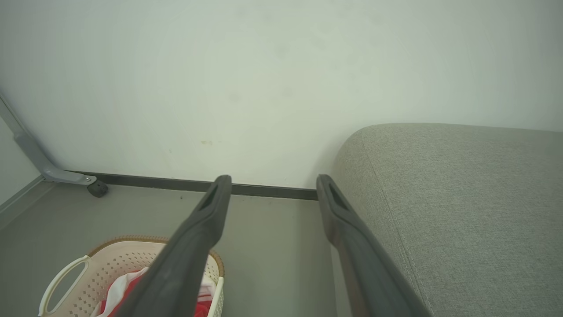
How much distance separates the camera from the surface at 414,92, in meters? 0.461 m
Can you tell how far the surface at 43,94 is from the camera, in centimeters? 57.1 cm
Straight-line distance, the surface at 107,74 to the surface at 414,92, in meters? 0.729 m
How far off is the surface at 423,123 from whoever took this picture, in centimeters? 43.7 cm
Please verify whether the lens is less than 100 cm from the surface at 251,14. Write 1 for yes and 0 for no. 1
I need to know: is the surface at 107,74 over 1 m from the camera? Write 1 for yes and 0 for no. 0
